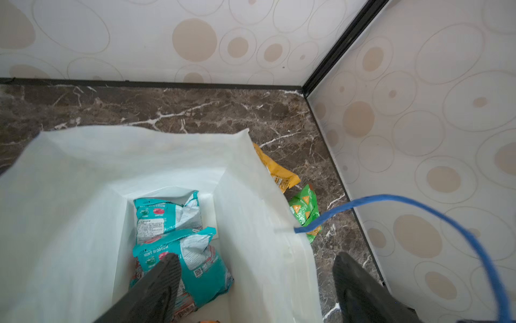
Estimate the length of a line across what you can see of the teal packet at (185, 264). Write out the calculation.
True size ≈ 13.4 cm
Edge pixels: (169, 232), (206, 303)
Size in the image = √((206 - 169)² + (303 - 232)²) = 80 px
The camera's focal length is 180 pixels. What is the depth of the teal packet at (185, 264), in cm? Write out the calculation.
Distance = focal length × true size / size in the image = 180 × 13.4 / 80 = 30.1 cm
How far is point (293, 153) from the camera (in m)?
0.548
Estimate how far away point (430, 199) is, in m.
0.438
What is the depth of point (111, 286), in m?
0.243
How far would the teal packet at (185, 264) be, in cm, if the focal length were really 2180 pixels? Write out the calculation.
Distance = focal length × true size / size in the image = 2180 × 13.4 / 80 = 365.1 cm
